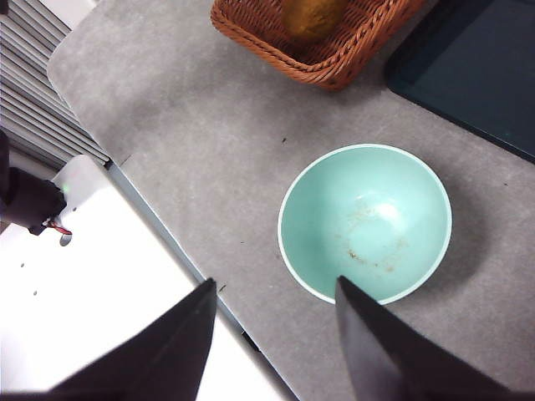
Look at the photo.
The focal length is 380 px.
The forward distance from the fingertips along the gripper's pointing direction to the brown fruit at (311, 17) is 30.3 centimeters.
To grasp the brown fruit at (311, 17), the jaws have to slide right.
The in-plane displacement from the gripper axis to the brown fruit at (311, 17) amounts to 3.6 centimeters right and 10.4 centimeters up.
